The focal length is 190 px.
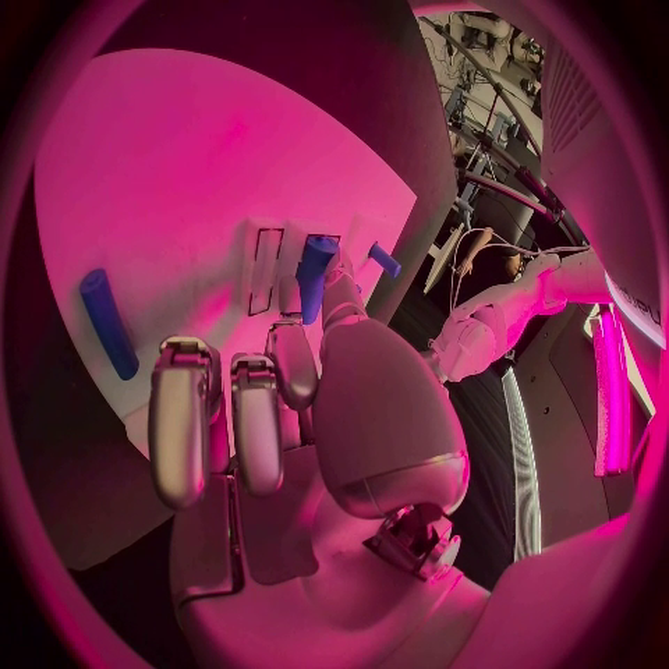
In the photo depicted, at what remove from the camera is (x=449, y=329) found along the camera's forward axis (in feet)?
1.065

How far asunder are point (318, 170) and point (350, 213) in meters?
0.060

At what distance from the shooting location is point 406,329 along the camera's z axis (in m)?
1.665

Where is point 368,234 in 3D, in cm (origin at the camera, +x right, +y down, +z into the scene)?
(4.8, -9.6, 21.4)

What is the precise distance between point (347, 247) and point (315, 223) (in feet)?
0.194

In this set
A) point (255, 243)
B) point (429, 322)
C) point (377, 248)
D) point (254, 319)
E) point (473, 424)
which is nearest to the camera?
point (255, 243)

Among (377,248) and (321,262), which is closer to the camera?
(321,262)

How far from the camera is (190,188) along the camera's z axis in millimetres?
64

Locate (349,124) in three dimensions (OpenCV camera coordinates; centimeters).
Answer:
(1.5, -12.3, 10.5)

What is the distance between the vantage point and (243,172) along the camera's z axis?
80 millimetres

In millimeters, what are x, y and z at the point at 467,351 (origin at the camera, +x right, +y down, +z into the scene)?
(249, 26, 284)

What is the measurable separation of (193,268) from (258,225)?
0.140 ft

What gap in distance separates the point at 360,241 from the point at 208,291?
6.51 inches

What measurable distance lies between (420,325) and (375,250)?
1844 mm

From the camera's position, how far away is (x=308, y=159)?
0.103m

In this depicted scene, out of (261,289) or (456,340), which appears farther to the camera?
(456,340)

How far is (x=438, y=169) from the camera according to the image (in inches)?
10.56

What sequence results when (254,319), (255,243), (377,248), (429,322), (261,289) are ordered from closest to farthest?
(255,243) < (261,289) < (254,319) < (377,248) < (429,322)

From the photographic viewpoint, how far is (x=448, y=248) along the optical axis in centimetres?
131.2

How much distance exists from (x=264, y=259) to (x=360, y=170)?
4.25 inches

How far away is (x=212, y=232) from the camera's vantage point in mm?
86

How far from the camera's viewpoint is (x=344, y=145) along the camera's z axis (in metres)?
0.115

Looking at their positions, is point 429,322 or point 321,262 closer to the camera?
point 321,262
